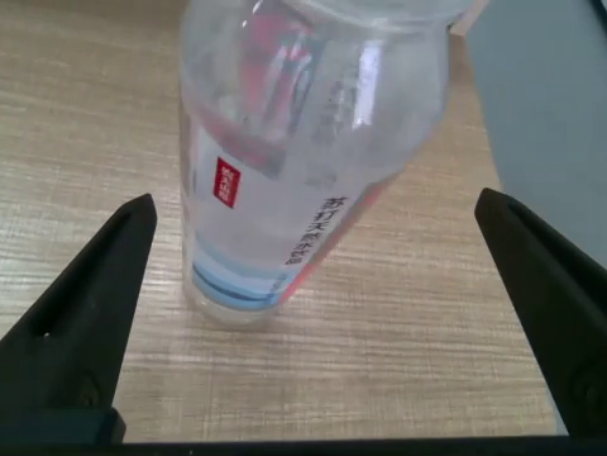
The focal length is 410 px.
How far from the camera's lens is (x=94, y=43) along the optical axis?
26.5 cm

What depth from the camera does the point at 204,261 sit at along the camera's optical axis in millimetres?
141

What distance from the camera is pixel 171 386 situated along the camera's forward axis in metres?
0.20

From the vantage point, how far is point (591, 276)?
0.09 meters

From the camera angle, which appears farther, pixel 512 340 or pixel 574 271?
pixel 512 340

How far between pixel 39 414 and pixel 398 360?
207 millimetres

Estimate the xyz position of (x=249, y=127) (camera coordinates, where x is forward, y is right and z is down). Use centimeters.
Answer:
(7.8, -1.0, -1.9)

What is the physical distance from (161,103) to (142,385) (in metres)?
0.17

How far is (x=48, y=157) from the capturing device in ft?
0.75

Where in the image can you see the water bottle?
[296, 151]

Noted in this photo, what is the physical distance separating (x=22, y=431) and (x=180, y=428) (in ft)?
0.51

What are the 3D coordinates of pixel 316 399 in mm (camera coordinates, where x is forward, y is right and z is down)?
(217, 7, 90)

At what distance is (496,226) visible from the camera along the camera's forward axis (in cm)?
11.5

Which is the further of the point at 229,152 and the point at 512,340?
the point at 512,340

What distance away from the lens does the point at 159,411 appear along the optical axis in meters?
0.20

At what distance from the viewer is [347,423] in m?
0.22

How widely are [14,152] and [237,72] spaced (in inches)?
8.37
